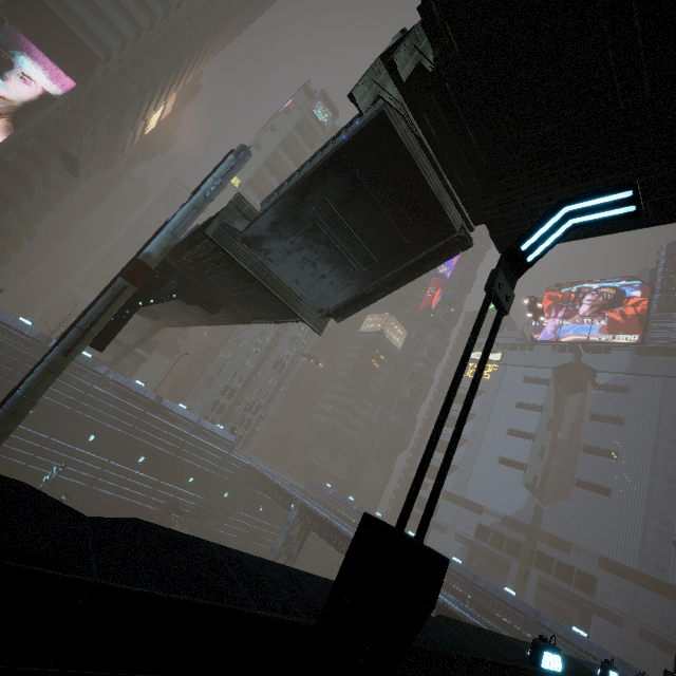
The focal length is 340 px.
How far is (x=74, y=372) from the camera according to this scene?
35.1 m

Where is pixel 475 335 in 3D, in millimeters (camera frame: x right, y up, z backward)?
(1408, 27, -3453)

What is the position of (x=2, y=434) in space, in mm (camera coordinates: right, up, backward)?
(-11759, -3389, -11852)

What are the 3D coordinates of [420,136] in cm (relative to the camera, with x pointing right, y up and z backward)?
(226, 549, -922)

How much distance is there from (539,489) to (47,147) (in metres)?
96.4

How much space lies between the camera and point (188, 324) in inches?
1078

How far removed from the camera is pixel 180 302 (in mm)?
21953

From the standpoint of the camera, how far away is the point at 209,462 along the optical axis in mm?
43531

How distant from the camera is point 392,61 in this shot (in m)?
6.74

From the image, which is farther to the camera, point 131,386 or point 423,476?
point 131,386

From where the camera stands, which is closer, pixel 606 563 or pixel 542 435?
pixel 606 563

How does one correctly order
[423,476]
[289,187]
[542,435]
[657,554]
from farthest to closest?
[542,435] > [657,554] > [289,187] > [423,476]

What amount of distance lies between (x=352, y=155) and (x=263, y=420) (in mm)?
61693

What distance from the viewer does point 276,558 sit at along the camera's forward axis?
3456 centimetres

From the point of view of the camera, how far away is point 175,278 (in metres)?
16.1

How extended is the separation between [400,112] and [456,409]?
76.8 meters

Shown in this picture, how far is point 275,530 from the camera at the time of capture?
4962 centimetres

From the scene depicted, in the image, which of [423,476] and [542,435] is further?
[542,435]

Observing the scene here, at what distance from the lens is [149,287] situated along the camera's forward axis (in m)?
15.4

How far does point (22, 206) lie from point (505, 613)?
72.3 meters

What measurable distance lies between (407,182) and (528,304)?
37.4 m

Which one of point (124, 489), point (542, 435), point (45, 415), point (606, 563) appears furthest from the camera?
point (542, 435)

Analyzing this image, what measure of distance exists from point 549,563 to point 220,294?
63.7 metres
